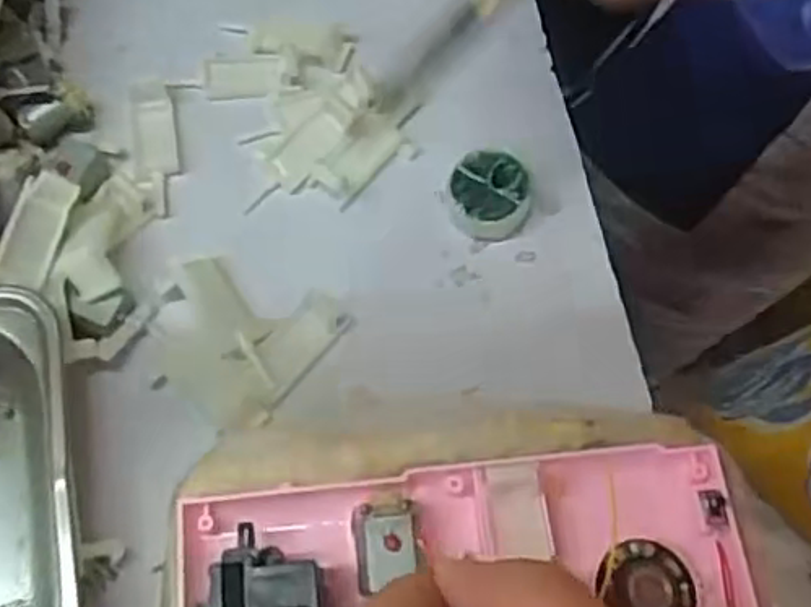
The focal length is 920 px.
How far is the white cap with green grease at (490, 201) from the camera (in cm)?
35.9
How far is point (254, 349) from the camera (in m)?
0.321
